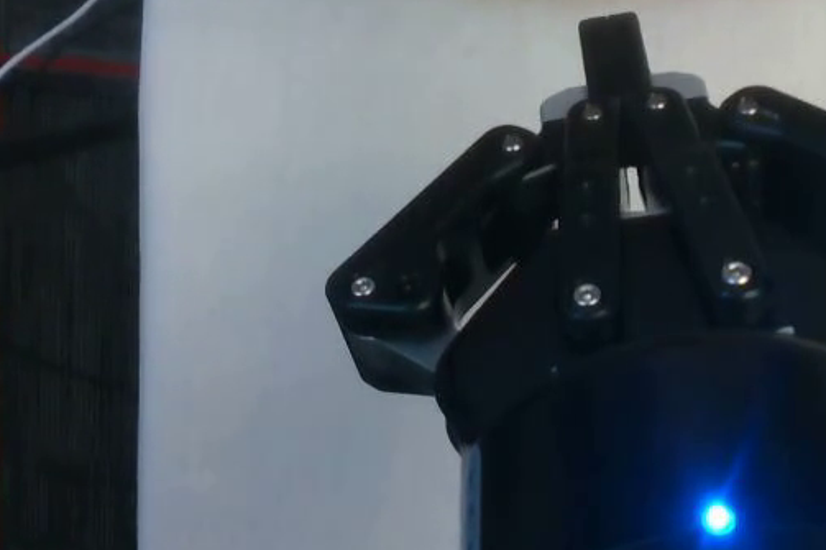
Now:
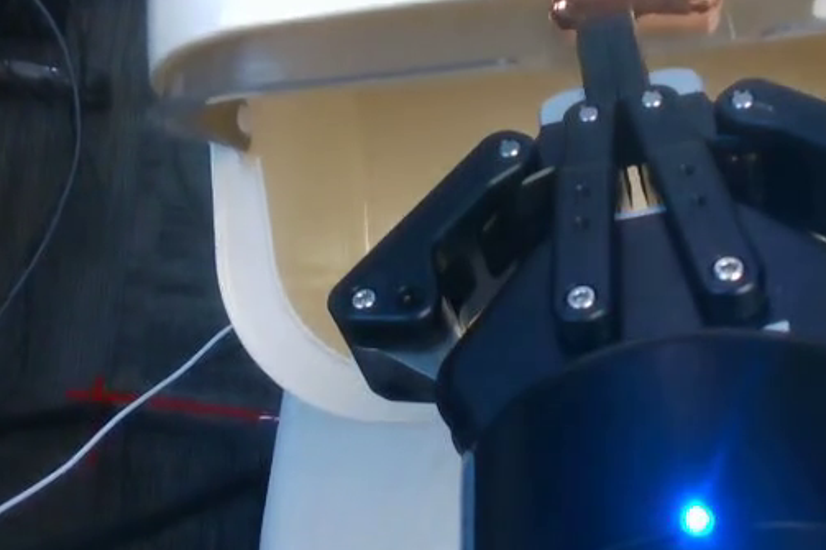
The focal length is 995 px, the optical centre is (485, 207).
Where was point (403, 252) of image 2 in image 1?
moved
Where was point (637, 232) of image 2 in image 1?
moved
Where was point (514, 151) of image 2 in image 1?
moved
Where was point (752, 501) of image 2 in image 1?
on the gripper
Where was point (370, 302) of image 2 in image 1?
moved
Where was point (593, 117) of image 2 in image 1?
moved
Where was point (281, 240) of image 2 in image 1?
out of view
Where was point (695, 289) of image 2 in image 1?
moved
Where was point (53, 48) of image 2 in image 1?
out of view
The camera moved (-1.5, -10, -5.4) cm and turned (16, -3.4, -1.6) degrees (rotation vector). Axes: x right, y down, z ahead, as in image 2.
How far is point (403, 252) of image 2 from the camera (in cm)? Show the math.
Match in image 1: it moved, so can't triangulate
Depth ~ 17.1 cm
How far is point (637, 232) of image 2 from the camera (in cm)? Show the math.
Match in image 1: it moved, so can't triangulate
Depth ~ 15.8 cm
